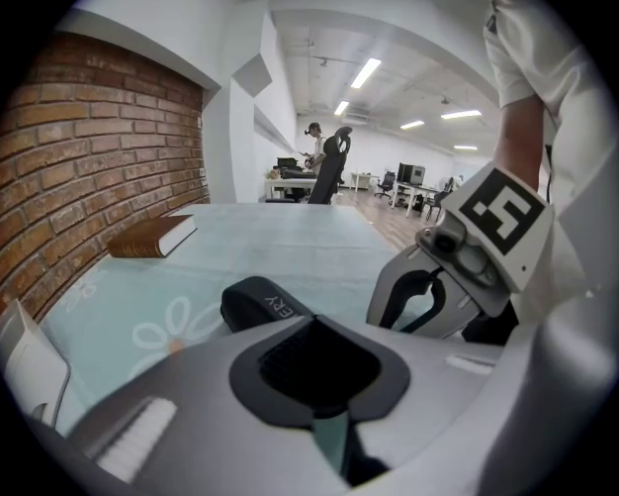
In camera coordinates, the spot at pixel (366, 121) has a depth of 13.9 feet.
Of the spot at pixel (406, 235) and the spot at pixel (353, 186), the camera is closer to the spot at pixel (406, 235).
Measured from the camera, the closer of the spot at pixel (394, 221) and the spot at pixel (302, 273) is the spot at pixel (302, 273).
